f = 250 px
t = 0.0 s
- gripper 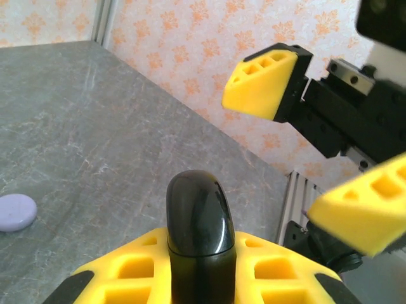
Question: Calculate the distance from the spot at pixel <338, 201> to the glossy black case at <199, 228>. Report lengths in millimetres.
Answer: Close to 72 mm.

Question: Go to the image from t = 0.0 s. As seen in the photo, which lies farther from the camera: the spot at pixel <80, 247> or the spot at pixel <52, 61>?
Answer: The spot at pixel <52, 61> is more distant.

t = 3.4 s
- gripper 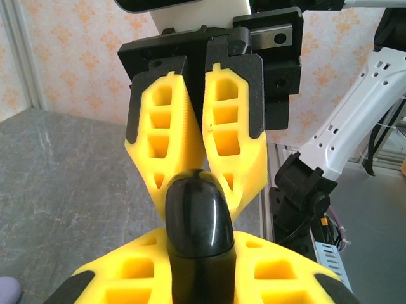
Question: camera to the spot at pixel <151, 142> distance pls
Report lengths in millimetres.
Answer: Somewhere near 111 mm.

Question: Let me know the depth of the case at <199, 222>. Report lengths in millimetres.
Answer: The depth is 67 mm.

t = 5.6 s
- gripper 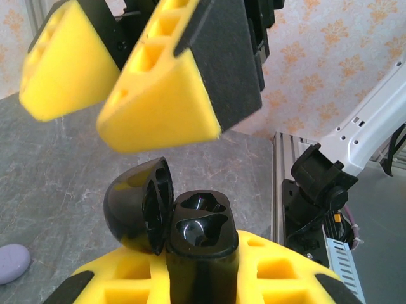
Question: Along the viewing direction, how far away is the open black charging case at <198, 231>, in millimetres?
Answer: It's roughly 74 mm from the lens.

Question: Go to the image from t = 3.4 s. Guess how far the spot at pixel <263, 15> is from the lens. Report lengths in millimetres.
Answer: About 125 mm.

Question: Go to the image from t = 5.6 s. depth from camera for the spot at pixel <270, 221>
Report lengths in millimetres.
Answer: The depth is 458 mm.

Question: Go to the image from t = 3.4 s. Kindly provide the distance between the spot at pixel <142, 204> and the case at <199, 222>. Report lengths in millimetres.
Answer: ~443 mm

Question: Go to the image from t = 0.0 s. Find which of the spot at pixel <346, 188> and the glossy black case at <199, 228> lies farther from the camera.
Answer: The spot at pixel <346, 188> is farther.

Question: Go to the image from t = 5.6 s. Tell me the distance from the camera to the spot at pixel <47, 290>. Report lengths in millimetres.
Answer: Approximately 310 mm.

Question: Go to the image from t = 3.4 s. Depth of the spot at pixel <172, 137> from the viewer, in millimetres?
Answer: Roughly 106 mm from the viewpoint.

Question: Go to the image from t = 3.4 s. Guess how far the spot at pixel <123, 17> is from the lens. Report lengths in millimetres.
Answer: 632 mm from the camera.

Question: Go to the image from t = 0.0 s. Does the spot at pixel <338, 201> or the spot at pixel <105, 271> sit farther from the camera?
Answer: My answer is the spot at pixel <338, 201>.

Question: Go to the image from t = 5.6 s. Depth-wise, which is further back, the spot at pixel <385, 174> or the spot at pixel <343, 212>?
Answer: I'd go with the spot at pixel <385, 174>.

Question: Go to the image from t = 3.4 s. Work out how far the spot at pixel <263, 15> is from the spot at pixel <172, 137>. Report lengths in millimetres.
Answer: Roughly 79 mm.

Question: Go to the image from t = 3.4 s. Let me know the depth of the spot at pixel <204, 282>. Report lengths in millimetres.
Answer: Looks like 65 mm.

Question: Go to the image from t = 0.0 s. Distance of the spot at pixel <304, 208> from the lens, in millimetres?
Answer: Around 613 mm.

